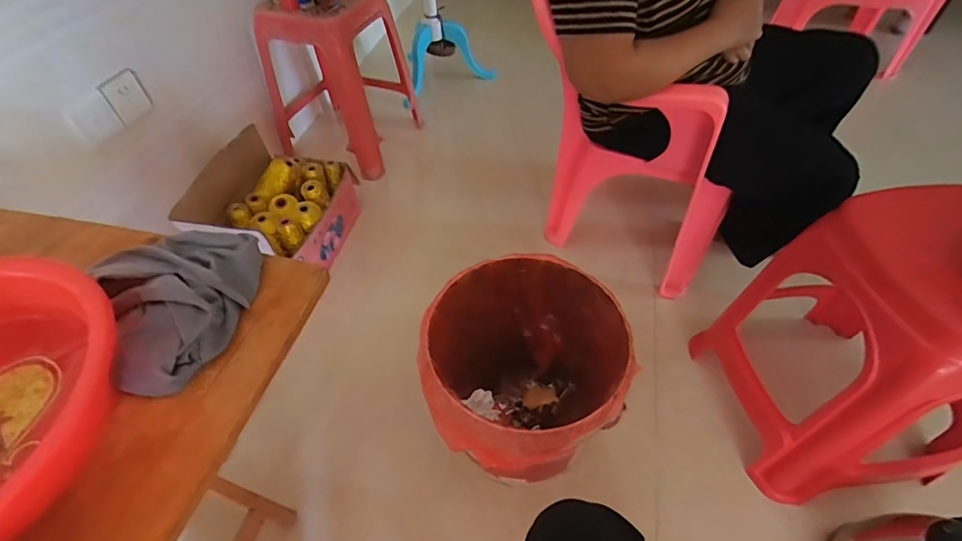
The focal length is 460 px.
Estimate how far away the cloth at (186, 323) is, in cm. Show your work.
Opposite edges: (88, 273), (261, 273)
True size ≈ 16.2 cm
Size in pixels = 261 - 88 = 173 px
Depth = focal length · true size / size in pixels = 460 · 16.2 / 173 = 43.1 cm
